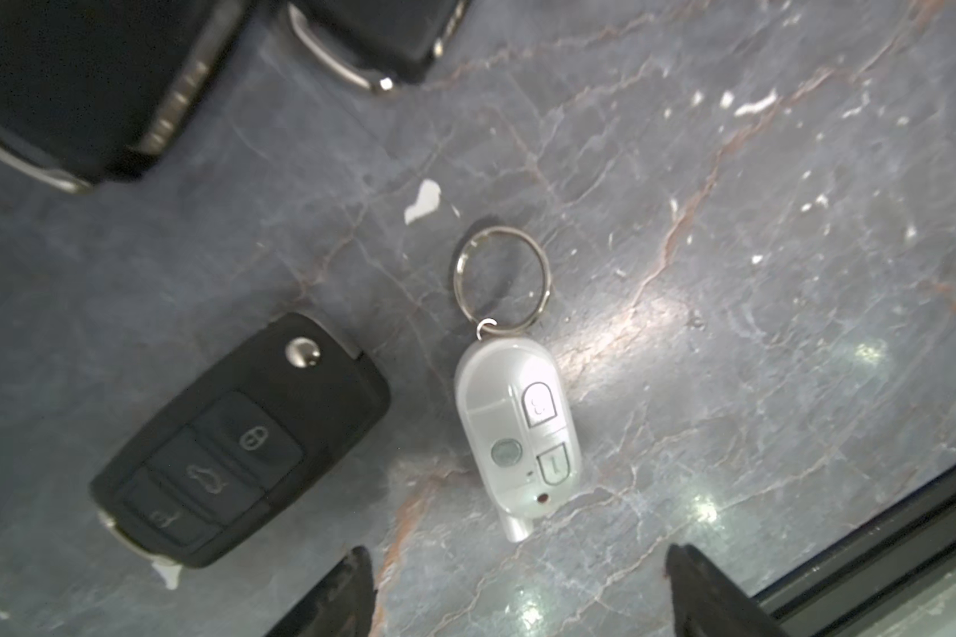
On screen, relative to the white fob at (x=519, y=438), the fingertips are lower.
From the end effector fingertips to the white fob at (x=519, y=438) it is 2.9 centimeters.
